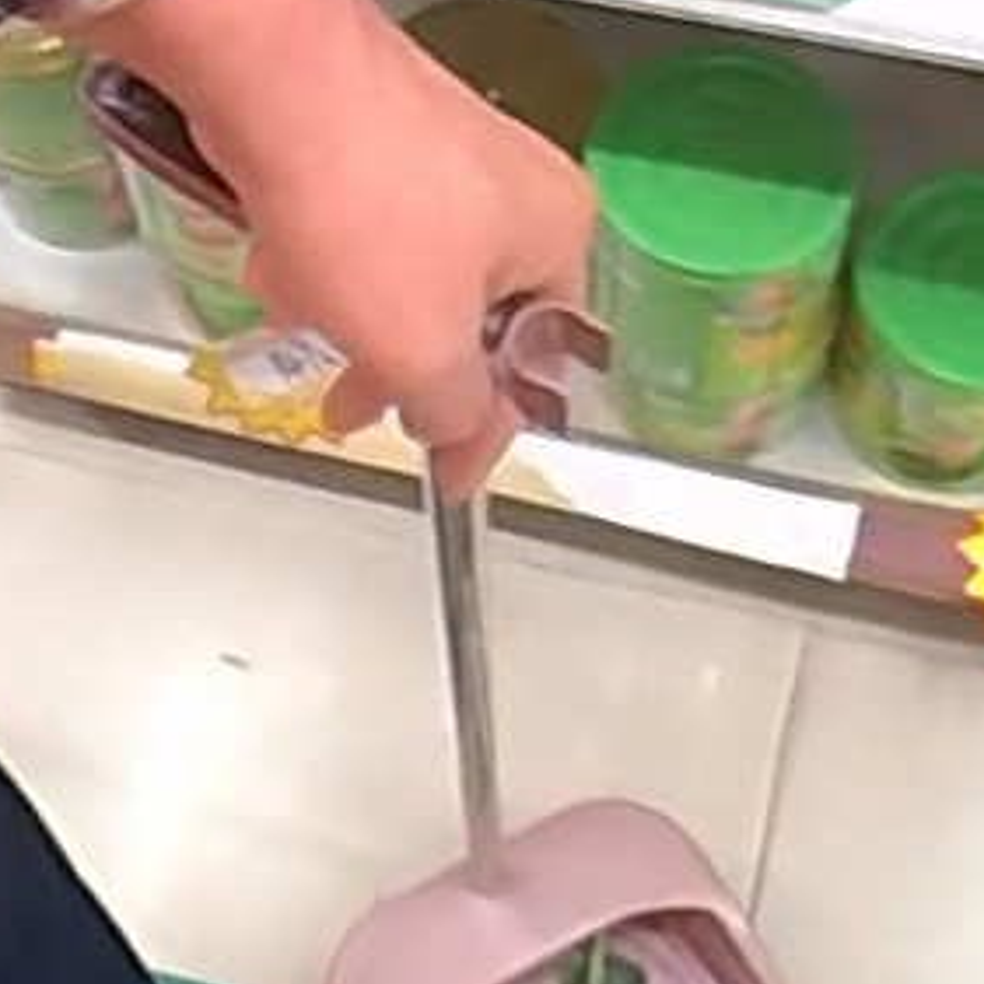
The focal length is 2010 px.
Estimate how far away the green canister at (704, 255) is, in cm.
109.6
